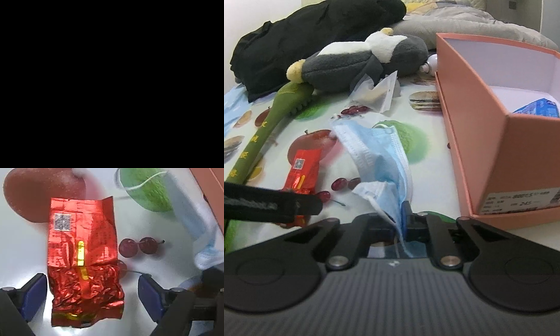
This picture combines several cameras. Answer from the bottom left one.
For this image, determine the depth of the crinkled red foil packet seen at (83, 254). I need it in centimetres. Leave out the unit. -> 16.7
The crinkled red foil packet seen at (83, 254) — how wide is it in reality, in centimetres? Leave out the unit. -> 5.3
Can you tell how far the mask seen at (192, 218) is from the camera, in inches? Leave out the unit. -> 6.3
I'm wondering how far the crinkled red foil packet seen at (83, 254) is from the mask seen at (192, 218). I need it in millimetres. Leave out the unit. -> 88
